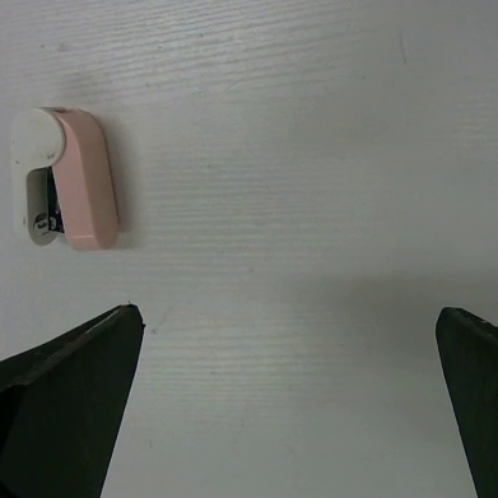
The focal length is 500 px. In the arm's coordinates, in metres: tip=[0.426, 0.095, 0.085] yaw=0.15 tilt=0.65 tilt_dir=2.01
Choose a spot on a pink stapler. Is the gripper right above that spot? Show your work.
Pink stapler: pixel (63, 178)
Going straight down, the gripper lands at: (325, 252)
Offset right in the image ≈ -0.112 m
Offset up in the image ≈ 0.033 m
Image right, in the arm's axes = (cos(yaw), sin(yaw)) = (cos(0.15), sin(0.15)) = (0.989, 0.149)
Image up, in the arm's axes = (-sin(yaw), cos(yaw)) = (-0.149, 0.989)
Move = offset right * image right + offset up * image up = -0.112 * (0.989, 0.149) + 0.033 * (-0.149, 0.989) = (-0.116, 0.016) m
Goal = tip + move = (0.426, 0.095) + (-0.116, 0.016) = (0.310, 0.111) m
Length of the move = sqrt((-0.116)^2 + 0.016^2) = 0.117 m
Lined up (within 0.02 m)? 0.117 >= 0.02, so no
